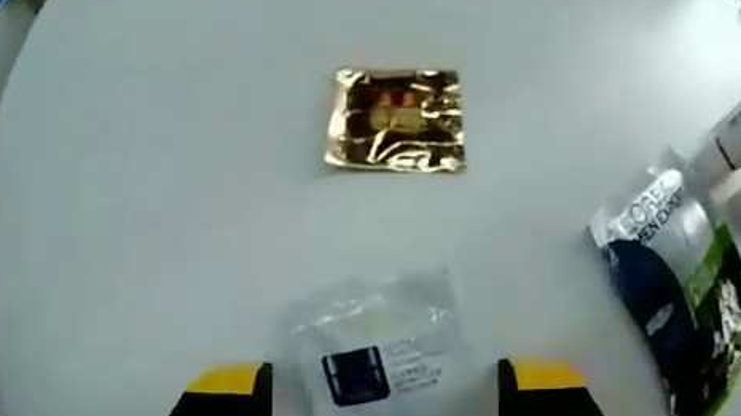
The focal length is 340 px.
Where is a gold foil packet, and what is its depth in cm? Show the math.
Pixel: (397, 121)
Opposite edges: (331, 119), (461, 121)
Span in pixels = √((461 - 331)² + (121 - 119)²) = 130 px
Actual span ≈ 6.4 cm
Depth = focal length · actual span / span in pixels = 340 · 6.4 / 130 = 16.7 cm
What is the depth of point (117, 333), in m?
0.124
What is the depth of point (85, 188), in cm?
15.1
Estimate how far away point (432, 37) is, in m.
0.178
